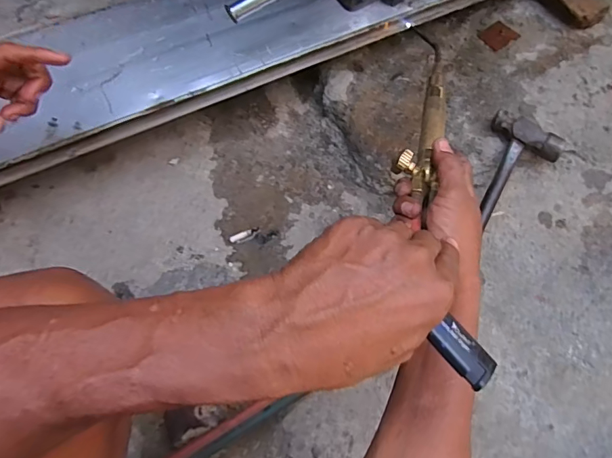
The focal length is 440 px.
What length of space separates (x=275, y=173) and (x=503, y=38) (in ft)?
1.451

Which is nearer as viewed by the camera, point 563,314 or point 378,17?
point 563,314

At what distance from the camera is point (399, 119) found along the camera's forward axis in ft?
2.113

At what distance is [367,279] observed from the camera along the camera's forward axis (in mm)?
232

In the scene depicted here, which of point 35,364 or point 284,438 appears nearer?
point 35,364

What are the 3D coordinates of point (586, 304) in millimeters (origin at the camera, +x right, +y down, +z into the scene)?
(372, 101, 539)

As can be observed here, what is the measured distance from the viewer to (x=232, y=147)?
0.731 m

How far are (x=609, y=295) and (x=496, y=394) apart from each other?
0.658ft

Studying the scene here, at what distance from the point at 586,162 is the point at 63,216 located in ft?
2.575

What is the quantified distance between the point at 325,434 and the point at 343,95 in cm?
47.4

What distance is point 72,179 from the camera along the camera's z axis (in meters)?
0.760

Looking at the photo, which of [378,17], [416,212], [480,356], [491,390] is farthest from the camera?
[378,17]

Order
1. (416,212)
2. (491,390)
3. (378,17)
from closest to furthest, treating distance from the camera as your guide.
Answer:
(416,212), (491,390), (378,17)

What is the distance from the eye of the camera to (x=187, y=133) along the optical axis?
29.89 inches

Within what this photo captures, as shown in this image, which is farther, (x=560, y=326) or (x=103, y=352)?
(x=560, y=326)

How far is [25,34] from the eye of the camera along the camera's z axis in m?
0.660

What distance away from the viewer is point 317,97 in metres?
0.727

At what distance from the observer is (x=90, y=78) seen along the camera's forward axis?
0.630m

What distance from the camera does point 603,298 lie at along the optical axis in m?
0.535

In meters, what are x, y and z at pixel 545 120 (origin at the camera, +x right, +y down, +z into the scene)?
(0.360, -0.163, 0.595)

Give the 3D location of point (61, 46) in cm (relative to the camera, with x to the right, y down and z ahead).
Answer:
(-32.6, -25.5, 65.2)

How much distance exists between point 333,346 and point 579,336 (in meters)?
0.458

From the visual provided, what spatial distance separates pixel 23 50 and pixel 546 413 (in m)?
0.674
